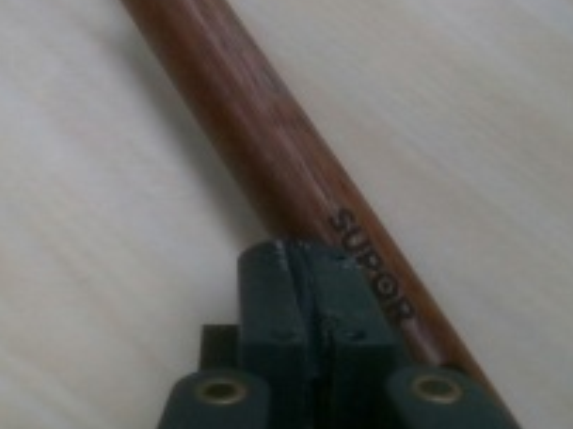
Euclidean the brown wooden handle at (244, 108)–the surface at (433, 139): 6.0cm.
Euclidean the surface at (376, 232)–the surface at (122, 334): 5.5cm.
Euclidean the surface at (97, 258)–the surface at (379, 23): 8.8cm.
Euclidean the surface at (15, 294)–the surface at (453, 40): 11.7cm.
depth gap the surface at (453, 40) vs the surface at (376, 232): 5.6cm.
